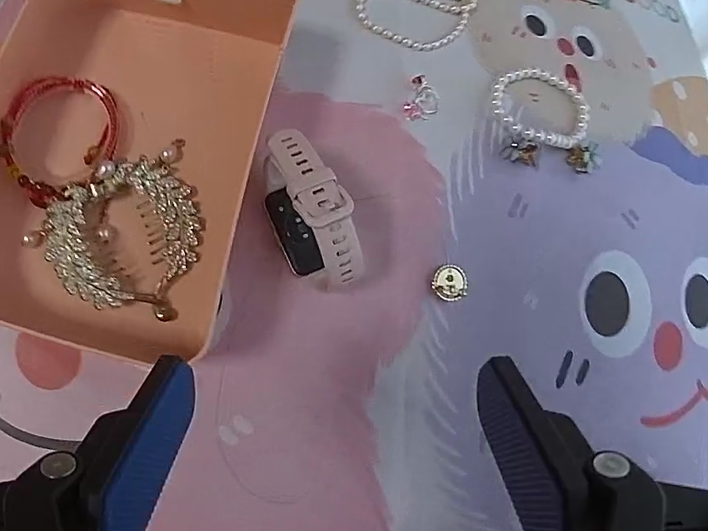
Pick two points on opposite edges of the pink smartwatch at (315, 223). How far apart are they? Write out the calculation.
True span ≈ 7.0 cm
Edges: (281, 129), (339, 285)
Span in the image = √((339 − 281)² + (285 − 129)²) = 166 px
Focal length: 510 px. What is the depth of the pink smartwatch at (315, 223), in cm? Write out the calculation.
Distance from the camera = focal length × true span / span in the image = 510 × 7.0 / 166 = 21.5 cm
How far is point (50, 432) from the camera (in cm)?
19.8
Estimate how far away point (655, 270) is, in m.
0.30
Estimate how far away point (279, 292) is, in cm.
24.1
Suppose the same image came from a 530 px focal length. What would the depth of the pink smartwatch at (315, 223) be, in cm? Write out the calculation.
Distance from the camera = focal length × true span / span in the image = 530 × 7.0 / 166 = 22.3 cm
